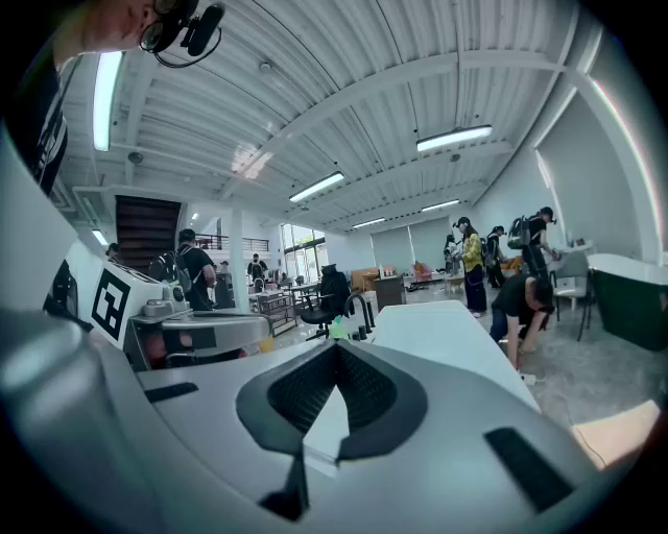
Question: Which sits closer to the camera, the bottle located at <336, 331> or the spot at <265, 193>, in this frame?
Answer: The bottle located at <336, 331>.

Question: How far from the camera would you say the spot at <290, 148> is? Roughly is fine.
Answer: Around 1.9 metres.

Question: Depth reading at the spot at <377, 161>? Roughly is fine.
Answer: Around 2.4 metres.

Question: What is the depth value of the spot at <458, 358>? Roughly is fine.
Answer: Around 0.5 metres.

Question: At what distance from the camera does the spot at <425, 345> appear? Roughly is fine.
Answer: Around 0.7 metres.

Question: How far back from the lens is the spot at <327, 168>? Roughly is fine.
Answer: Around 2.5 metres.

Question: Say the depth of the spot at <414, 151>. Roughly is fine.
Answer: Around 2.2 metres.

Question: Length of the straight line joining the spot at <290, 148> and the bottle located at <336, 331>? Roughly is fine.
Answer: Around 2.4 metres.

